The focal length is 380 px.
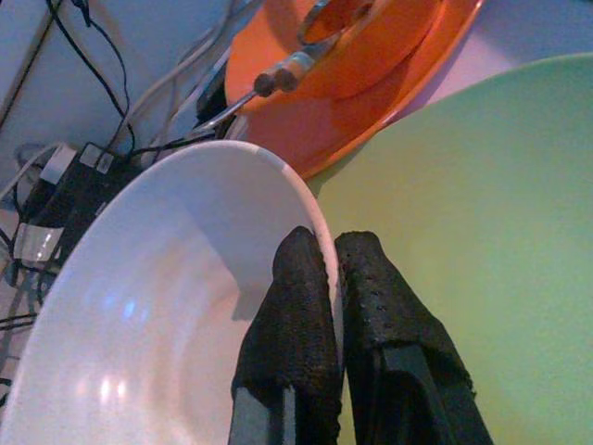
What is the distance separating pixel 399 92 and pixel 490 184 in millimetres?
92

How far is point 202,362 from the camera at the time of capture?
0.16m

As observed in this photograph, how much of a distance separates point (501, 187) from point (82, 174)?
0.47 metres

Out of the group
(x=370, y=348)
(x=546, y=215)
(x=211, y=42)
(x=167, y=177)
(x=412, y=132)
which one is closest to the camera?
(x=370, y=348)

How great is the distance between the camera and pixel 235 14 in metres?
0.42

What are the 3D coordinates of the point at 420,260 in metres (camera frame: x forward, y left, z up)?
(0.160, -0.052, -0.015)

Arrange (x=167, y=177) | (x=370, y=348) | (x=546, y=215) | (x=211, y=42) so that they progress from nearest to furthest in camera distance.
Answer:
(x=370, y=348)
(x=546, y=215)
(x=167, y=177)
(x=211, y=42)

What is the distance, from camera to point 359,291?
0.07 meters

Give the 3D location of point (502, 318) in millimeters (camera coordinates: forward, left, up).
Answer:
(126, -69, -31)

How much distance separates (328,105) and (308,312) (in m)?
0.20

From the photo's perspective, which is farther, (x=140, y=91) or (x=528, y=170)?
(x=140, y=91)

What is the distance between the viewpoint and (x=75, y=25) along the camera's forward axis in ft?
1.31

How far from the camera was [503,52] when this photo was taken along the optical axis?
183 millimetres

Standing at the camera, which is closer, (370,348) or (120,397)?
(370,348)

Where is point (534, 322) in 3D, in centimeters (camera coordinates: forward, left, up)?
(11.8, -7.4, -3.1)

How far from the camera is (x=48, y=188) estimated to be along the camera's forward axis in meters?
0.47

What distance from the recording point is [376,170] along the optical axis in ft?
0.65

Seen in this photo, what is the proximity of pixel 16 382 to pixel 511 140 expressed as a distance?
0.694 feet

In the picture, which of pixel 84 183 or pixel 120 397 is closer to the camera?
pixel 120 397

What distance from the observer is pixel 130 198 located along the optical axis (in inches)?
6.20

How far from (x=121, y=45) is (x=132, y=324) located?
0.38 meters

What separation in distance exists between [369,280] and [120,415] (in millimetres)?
140

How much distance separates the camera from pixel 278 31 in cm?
30.2
